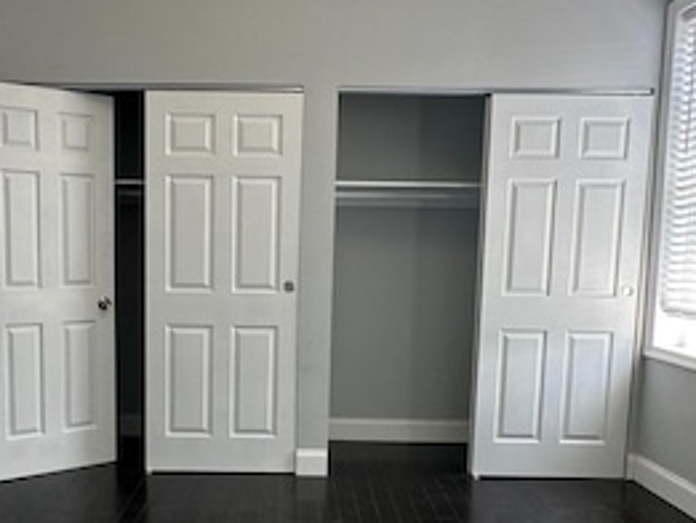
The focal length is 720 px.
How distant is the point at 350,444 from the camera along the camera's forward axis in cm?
462

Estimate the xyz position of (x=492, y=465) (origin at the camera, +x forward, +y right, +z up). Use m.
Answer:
(4.05, 0.76, -1.14)

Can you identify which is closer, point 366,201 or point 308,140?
point 308,140

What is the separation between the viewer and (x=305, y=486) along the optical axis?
147 inches

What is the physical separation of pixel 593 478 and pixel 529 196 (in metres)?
1.59

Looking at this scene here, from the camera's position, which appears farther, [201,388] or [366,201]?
[366,201]

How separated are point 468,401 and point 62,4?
3383mm

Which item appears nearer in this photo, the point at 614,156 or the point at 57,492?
the point at 57,492

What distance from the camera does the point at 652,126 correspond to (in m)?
4.07

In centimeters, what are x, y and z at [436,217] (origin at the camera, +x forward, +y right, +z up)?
(474, 51, 26)

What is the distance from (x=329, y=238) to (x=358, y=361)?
1147 mm

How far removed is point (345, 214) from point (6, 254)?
6.91ft

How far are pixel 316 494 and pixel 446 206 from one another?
2.03m

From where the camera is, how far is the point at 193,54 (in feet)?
12.3

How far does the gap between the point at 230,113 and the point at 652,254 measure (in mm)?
2334

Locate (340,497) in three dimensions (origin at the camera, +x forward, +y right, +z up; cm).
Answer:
(359, -6, -121)

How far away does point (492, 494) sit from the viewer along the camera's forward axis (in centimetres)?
379

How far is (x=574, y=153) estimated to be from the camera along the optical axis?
4.04 meters

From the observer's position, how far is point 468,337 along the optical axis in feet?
15.7

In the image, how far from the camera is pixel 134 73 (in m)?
3.70

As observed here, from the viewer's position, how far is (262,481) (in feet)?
12.4
